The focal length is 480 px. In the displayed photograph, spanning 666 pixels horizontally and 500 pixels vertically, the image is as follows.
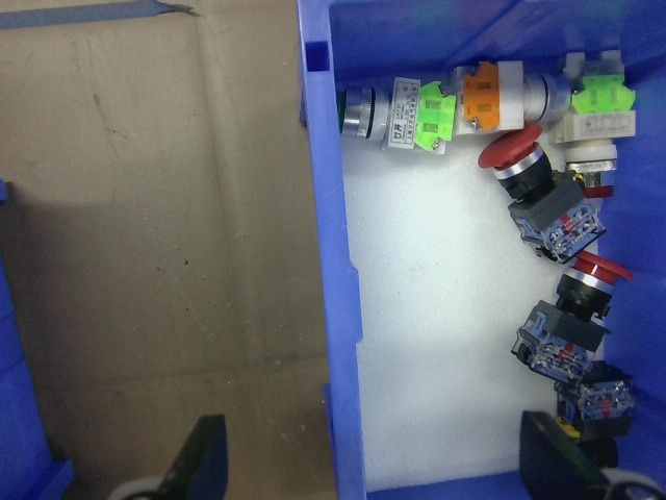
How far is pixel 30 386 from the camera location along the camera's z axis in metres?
0.312

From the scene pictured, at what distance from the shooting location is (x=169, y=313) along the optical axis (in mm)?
320

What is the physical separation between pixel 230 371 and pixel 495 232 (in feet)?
0.658

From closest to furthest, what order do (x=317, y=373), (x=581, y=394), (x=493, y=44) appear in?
(x=493, y=44) < (x=581, y=394) < (x=317, y=373)

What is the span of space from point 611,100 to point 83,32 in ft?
1.037

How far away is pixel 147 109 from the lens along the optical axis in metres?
0.303

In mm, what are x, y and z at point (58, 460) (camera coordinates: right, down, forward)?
(-188, 143, 323)

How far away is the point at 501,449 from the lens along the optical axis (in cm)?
33.5

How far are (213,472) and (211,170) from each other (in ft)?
0.714

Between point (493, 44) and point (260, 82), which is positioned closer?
point (493, 44)

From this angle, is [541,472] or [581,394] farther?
[581,394]

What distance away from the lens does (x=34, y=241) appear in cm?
30.7

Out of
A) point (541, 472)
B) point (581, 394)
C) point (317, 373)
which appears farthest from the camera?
point (317, 373)

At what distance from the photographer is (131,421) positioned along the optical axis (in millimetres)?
328

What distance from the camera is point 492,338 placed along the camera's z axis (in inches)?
12.75

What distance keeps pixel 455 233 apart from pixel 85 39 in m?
0.261

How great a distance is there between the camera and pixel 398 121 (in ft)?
0.869

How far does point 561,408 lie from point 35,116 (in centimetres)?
38.5

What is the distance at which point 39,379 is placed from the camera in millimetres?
318

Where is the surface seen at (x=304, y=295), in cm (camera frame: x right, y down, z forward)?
(-2.2, 3.1, 32.7)

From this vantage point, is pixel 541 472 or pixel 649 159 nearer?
pixel 541 472

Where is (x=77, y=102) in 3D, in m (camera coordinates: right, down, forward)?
(-0.162, -0.091, 0.299)

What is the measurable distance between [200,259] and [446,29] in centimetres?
20.2
